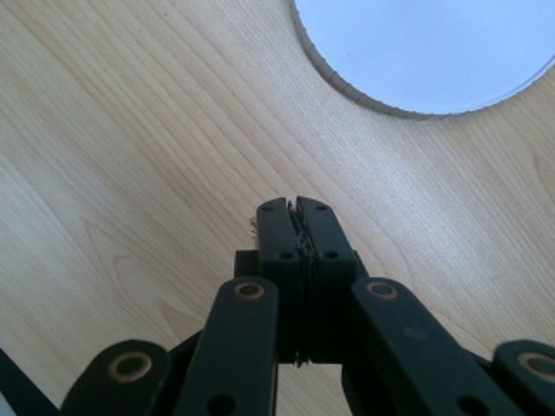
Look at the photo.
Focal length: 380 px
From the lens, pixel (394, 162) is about 9.1 inches away.
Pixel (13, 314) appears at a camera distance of 9.2 inches.
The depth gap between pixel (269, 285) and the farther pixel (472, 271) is 6.4 inches.
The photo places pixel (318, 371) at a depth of 9.5 inches.
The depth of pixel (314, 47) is 8.4 inches.
